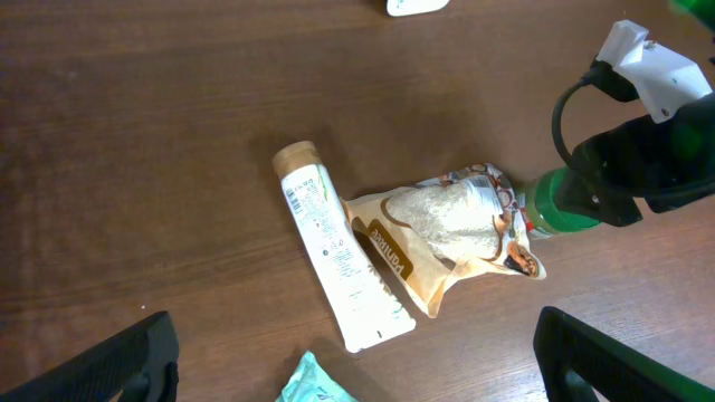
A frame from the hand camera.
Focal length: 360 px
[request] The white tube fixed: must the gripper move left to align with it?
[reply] nope
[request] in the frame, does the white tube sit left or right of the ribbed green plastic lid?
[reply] left
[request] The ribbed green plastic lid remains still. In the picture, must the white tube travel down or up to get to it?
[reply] up
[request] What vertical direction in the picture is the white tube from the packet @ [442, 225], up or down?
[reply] down
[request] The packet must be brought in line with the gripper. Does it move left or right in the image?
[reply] left
